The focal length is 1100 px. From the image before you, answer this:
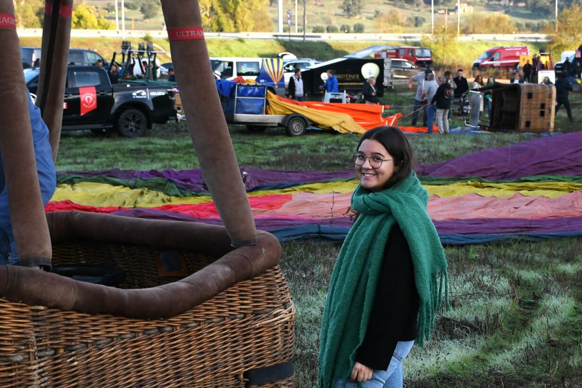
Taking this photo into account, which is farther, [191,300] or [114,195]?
[114,195]

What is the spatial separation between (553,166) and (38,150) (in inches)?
387

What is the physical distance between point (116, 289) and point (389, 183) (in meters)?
1.15

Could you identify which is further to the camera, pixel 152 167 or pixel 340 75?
pixel 340 75

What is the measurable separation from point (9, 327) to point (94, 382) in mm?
255

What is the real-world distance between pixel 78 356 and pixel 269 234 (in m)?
0.70

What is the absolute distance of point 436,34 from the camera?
61.4 metres

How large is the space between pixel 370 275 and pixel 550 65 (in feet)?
154

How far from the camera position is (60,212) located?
382cm

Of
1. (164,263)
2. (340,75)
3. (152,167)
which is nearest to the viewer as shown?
(164,263)

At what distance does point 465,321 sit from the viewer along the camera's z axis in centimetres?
627

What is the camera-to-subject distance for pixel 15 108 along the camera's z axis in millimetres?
2615

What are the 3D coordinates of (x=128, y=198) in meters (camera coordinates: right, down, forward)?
(-1.50, 0.05, 10.44)

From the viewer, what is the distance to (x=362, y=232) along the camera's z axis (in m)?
3.42

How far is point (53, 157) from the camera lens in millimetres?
2995

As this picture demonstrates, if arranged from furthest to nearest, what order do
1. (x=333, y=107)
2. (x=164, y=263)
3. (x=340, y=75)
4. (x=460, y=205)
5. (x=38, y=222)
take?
(x=340, y=75) > (x=333, y=107) > (x=460, y=205) > (x=164, y=263) > (x=38, y=222)

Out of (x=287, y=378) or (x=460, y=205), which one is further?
(x=460, y=205)

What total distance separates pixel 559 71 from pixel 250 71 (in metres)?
9.36

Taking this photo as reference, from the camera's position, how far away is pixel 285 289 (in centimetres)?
307

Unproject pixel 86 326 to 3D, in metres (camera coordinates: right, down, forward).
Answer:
(-0.46, 0.30, 2.52)

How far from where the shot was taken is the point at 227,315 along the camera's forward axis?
9.35 feet

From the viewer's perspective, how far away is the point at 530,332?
19.9 feet

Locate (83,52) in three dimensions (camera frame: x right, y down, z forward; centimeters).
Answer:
(-466, -319, 2579)
